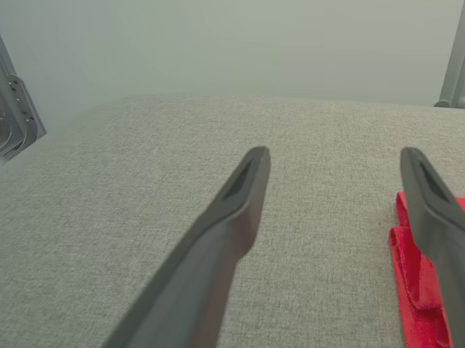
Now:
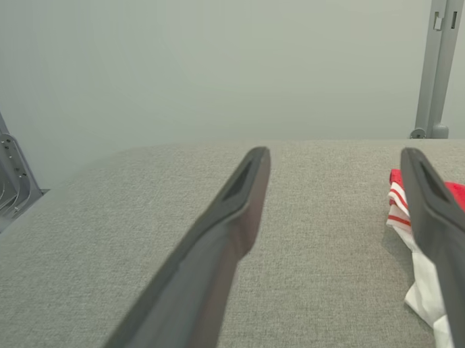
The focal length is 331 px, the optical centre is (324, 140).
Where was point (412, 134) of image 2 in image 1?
[437, 104]
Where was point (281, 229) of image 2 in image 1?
[299, 190]
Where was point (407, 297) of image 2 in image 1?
hidden
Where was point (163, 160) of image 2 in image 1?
[171, 108]
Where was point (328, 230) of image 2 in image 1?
[352, 196]
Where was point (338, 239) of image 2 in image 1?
[364, 205]
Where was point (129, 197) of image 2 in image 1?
[132, 143]
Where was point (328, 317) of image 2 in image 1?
[351, 292]
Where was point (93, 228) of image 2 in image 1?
[90, 173]
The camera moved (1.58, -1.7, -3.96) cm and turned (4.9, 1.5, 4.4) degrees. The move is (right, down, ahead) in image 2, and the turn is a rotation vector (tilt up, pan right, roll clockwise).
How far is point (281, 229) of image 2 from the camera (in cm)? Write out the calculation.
In image 1: (299, 190)
Lens distortion: small
Without the rotation = (299, 190) rotated by (-4.9, -1.5, -4.4) degrees = (295, 222)
Disparity in x = 295 - 281 = 14 px
Pixels from centre = 295 - 324 = -29 px
Depth = (focal length * move right - pixels from centre * move ahead) / disparity = (331 * 1.58 - (-29) * (-3.96)) / 14 = (522.98 - 114.84) / 14 = 408.14 / 14 = 29.2 cm
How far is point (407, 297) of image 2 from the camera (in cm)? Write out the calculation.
In image 1: hidden, so can't triangulate
Depth by eye ≈ 23.0 cm
